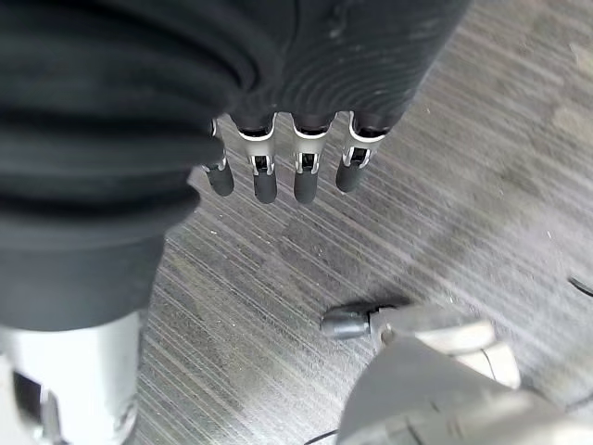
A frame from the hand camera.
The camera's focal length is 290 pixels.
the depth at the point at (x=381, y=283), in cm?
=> The depth is 58.8 cm.
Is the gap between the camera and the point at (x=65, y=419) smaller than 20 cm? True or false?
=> true
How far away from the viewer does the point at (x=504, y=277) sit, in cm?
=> 53.9 cm or so.
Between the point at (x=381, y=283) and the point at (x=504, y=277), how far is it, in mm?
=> Roughly 216 mm.
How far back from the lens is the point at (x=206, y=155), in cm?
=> Maybe 6.8 cm.
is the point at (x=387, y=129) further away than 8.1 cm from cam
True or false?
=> true
